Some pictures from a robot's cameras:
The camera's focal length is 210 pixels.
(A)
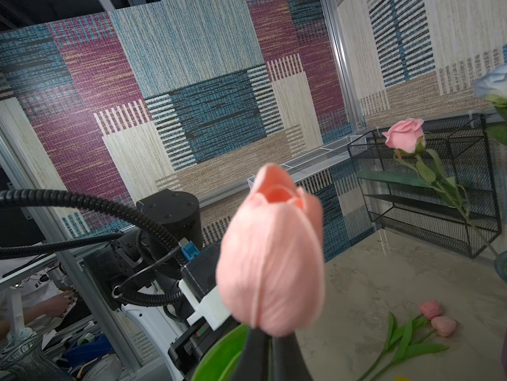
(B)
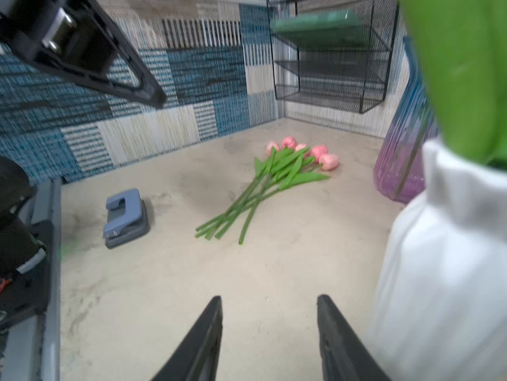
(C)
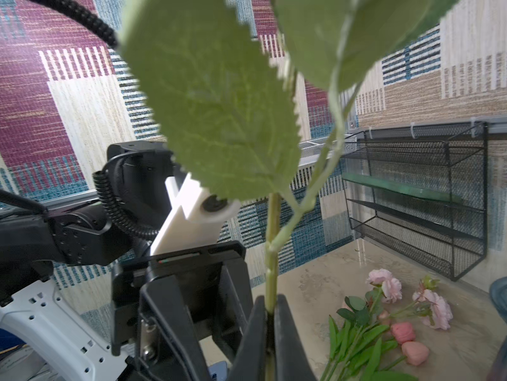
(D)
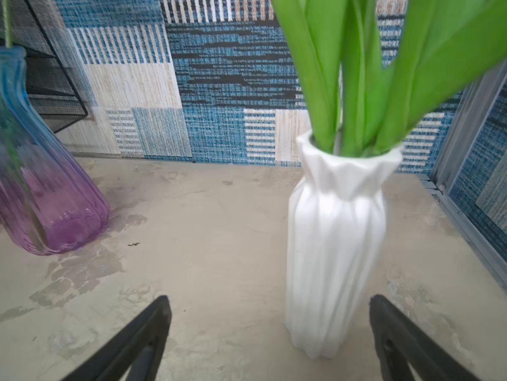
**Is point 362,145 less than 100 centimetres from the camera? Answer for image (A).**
Yes

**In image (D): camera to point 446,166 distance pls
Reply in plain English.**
In camera coordinates, point 446,166 has a depth of 38.7 centimetres.

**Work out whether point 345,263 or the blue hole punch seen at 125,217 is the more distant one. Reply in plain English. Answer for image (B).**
Comparing how far point 345,263 and the blue hole punch seen at 125,217 are from the camera, the farther is the blue hole punch seen at 125,217.

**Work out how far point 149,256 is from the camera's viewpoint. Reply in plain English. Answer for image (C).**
The range from the camera to point 149,256 is 18.1 centimetres.

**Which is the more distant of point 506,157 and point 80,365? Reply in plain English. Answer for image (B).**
Seen from the camera, of point 506,157 and point 80,365 the further one is point 80,365.

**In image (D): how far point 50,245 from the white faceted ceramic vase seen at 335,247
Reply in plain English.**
Point 50,245 and the white faceted ceramic vase seen at 335,247 sit about 38.0 centimetres from each other.

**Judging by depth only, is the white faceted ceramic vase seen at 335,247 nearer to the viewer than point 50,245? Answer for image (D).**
Yes

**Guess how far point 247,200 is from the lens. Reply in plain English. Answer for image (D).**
Point 247,200 appears at a camera distance of 38.5 centimetres.

